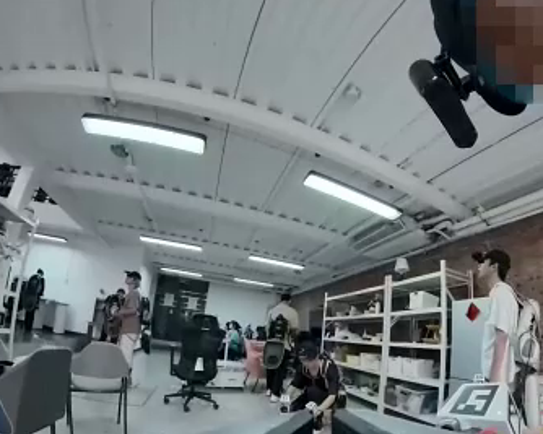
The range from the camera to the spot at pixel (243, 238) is 5.4 m.
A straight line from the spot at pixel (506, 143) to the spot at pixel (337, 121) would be 1.7 m long.
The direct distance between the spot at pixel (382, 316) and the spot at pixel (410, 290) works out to 0.6 m.
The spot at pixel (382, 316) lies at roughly 3.2 m from the camera.
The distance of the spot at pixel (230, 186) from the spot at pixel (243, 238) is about 1.9 m.
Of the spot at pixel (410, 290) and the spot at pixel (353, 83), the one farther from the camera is the spot at pixel (410, 290).
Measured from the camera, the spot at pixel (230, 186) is 3.7 m away.
